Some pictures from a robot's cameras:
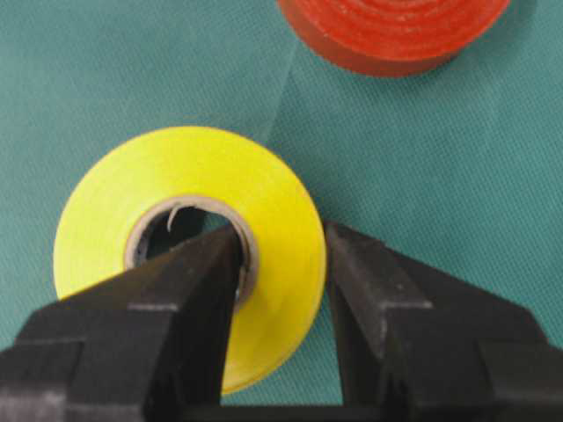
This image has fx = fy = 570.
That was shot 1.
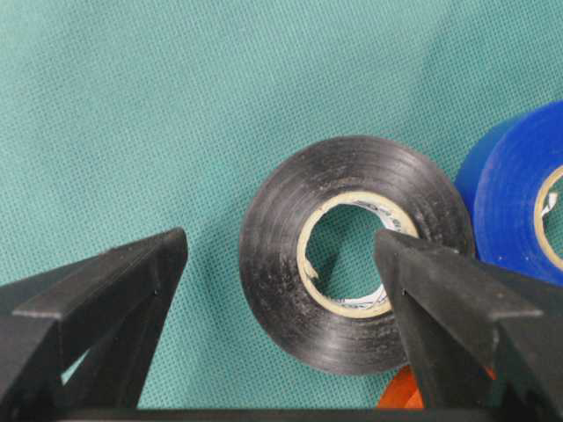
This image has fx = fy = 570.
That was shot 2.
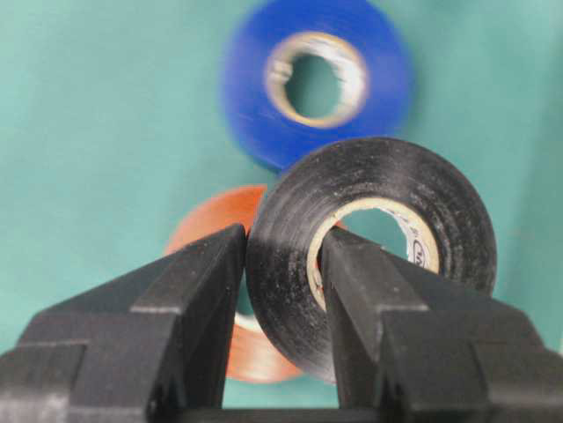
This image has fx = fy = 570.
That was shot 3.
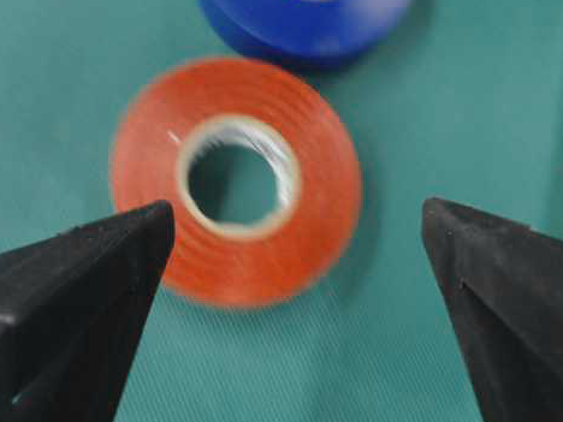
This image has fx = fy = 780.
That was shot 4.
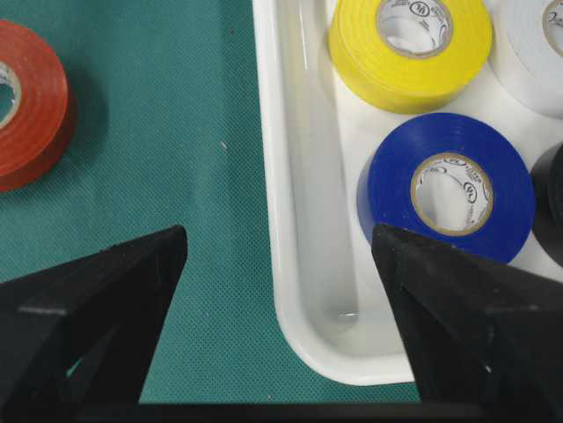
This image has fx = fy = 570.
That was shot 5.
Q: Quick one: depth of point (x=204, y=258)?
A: Approx. 24.7 cm
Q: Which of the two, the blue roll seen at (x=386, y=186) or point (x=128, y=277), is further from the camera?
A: The blue roll seen at (x=386, y=186)
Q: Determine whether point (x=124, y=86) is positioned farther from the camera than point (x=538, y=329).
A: Yes
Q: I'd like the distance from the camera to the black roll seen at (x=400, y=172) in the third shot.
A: Approx. 13.9 cm
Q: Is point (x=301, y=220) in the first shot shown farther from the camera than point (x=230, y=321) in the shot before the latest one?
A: No
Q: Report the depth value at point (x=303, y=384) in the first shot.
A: Approx. 17.6 cm
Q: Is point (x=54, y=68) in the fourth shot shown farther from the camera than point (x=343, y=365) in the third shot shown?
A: Yes
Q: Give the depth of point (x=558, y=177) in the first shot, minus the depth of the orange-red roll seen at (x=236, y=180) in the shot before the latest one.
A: -6.8 cm
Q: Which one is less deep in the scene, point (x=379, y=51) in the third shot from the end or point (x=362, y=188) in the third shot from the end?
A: Point (x=362, y=188) in the third shot from the end
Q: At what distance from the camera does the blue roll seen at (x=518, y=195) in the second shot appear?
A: Approx. 16.4 cm
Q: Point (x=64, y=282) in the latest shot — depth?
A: Approx. 10.3 cm
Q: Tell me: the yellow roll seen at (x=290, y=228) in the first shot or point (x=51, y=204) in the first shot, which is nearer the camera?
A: The yellow roll seen at (x=290, y=228) in the first shot
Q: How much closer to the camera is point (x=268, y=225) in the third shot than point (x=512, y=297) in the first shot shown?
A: 4.2 cm
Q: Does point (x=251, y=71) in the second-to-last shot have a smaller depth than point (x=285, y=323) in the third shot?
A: No
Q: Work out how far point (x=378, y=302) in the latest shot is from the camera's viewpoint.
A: Approx. 25.0 cm
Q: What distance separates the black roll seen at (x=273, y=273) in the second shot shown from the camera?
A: Approx. 14.9 cm
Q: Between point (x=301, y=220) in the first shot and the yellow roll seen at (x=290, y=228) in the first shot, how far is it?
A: Approx. 0.4 cm
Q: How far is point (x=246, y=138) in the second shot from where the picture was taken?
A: Approx. 17.5 cm
